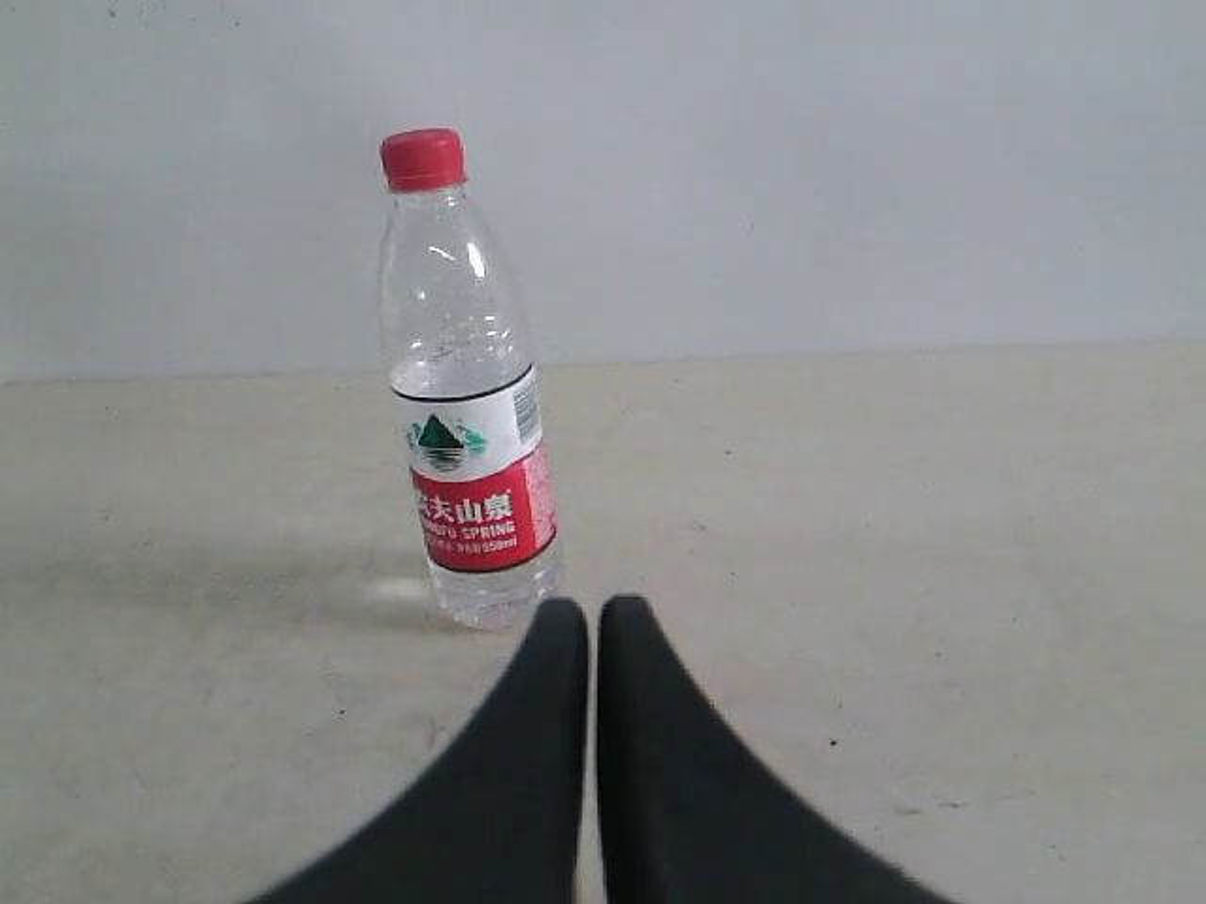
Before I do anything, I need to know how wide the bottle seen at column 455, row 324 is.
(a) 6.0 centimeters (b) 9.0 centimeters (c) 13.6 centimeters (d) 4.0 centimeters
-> a
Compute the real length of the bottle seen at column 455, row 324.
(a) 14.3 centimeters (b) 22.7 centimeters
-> b
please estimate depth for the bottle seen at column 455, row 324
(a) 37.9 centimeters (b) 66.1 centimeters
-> a
